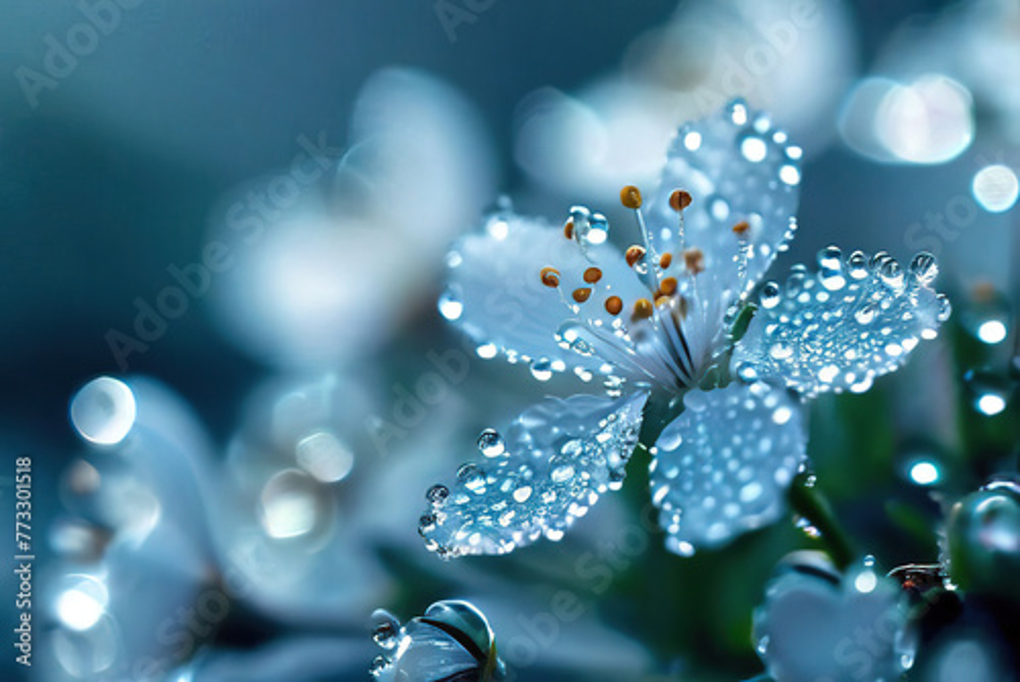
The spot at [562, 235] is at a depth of 7 cm.
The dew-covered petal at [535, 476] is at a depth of 6 cm.
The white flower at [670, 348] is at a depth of 6 cm.
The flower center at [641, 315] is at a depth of 6 cm.
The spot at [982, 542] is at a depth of 5 cm.
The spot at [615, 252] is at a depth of 7 cm.
